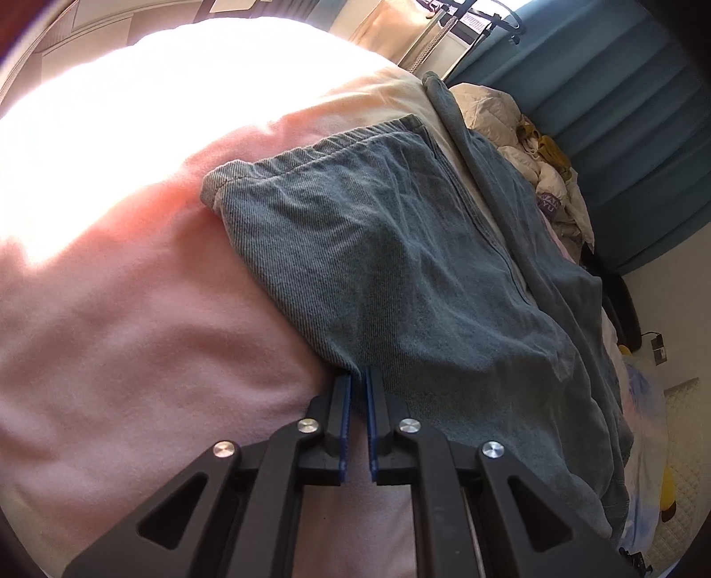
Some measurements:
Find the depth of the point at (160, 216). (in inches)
3.6 inches.
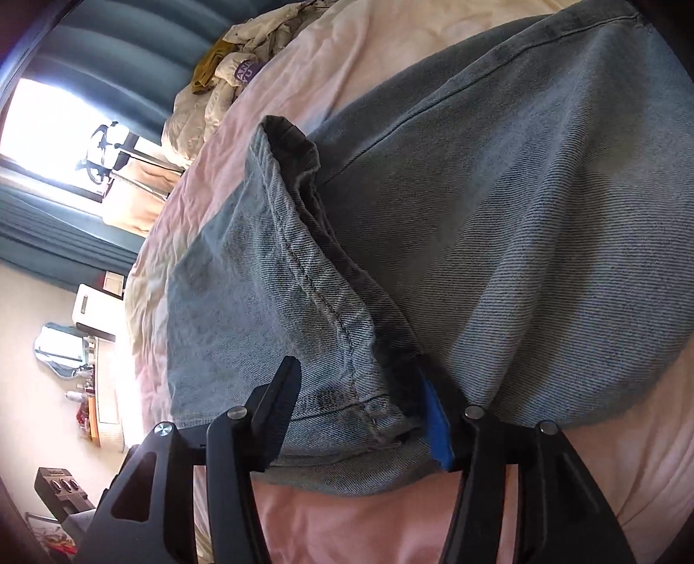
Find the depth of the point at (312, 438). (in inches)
4.3 inches.
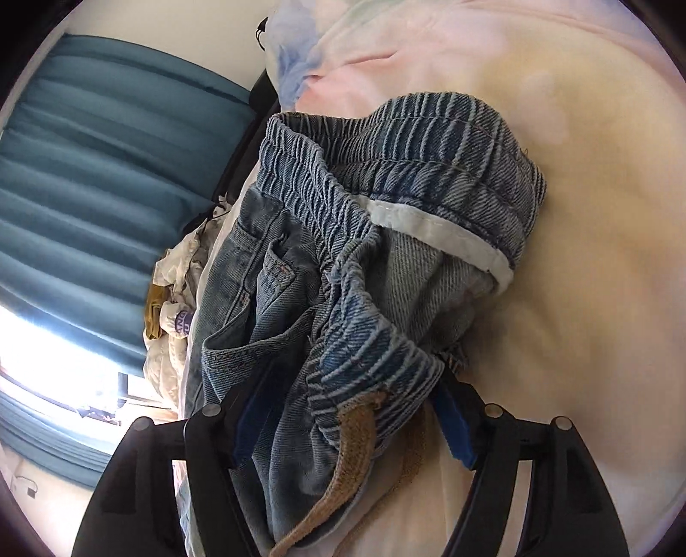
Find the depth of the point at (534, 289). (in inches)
3.3 inches.
